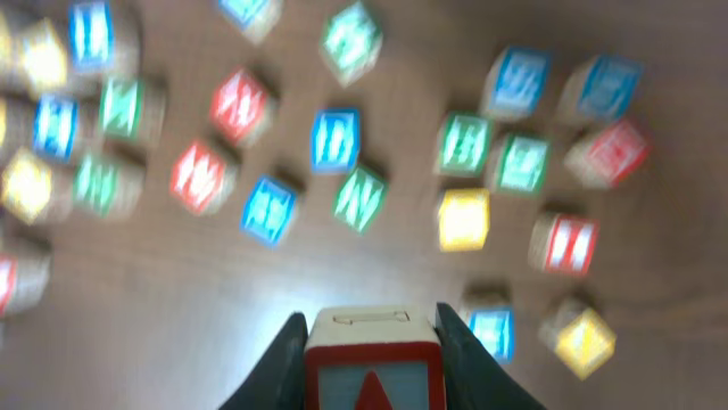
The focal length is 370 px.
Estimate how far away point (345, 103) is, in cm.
28.3
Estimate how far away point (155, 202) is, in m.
0.295
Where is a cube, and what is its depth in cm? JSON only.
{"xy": [334, 132], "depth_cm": 25.4}
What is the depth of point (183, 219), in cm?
29.4
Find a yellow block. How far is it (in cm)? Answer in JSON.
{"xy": [463, 208], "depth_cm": 25.3}
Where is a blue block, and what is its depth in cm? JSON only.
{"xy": [269, 208], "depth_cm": 25.9}
